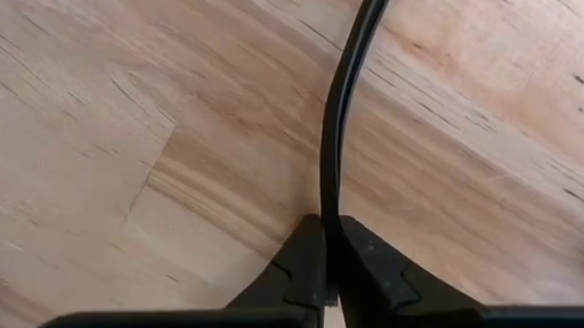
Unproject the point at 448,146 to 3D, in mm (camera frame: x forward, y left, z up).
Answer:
(112, -48, 5)

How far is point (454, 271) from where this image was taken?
0.119 m

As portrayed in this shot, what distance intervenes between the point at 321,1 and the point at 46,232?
0.365ft

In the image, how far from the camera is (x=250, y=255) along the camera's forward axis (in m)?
0.119

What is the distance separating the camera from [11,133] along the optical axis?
11.3cm

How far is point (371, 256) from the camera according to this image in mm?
76

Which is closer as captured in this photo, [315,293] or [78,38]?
[315,293]

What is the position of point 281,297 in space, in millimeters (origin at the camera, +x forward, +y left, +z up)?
(60, 2, -22)

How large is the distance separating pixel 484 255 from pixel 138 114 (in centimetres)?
11.8

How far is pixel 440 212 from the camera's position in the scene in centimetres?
11.6

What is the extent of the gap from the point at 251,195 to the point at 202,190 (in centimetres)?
1.5

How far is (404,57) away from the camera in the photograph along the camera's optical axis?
4.24 inches

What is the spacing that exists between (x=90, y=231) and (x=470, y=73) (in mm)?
127

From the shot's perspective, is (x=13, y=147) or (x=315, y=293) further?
(x=13, y=147)

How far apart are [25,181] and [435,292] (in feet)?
0.397

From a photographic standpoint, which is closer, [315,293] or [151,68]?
[315,293]

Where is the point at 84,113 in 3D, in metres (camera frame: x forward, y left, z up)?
(0.112, 0.062, 0.015)

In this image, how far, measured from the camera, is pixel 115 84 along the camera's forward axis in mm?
110

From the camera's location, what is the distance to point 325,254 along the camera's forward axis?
82mm

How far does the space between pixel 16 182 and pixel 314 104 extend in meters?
0.096

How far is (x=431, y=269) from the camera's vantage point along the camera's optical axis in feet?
0.390
